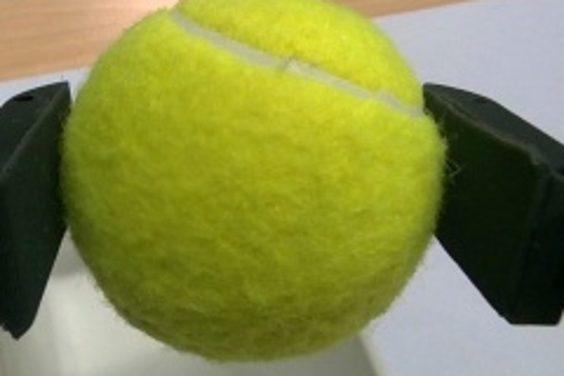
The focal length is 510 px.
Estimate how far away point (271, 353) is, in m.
0.09
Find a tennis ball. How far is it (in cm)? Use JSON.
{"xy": [254, 144], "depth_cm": 7.6}
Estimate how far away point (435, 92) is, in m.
0.10
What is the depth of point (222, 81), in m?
0.08
